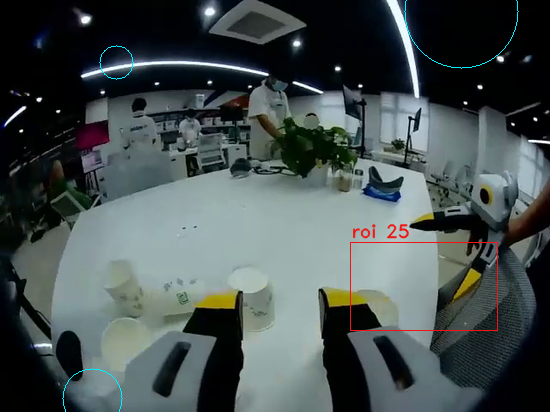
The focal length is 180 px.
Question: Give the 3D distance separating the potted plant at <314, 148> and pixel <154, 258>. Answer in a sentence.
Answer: It comes to 67.4 cm.

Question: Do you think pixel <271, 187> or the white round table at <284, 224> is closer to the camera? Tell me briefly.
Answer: Looks like the white round table at <284, 224>.

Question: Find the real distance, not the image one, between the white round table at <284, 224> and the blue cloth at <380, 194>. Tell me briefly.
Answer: About 46.7 cm apart.

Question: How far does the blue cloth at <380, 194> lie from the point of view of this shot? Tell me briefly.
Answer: 69.3 cm, roughly.

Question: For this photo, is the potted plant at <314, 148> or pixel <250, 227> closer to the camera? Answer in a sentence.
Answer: Pretty sure it's pixel <250, 227>.

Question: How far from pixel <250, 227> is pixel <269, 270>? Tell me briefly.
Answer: Estimated: 17.8 cm.

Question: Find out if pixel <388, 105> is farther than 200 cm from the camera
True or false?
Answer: true

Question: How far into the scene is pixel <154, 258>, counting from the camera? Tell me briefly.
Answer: 33.8 cm, roughly.

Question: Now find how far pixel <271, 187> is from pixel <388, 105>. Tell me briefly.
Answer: 575.6 cm

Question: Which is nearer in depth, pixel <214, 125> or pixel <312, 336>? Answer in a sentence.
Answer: The closer one is pixel <312, 336>.

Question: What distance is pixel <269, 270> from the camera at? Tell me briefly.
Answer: Approximately 33.8 cm.

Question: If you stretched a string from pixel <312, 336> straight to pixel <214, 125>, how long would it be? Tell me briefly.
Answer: Approximately 566.1 cm.

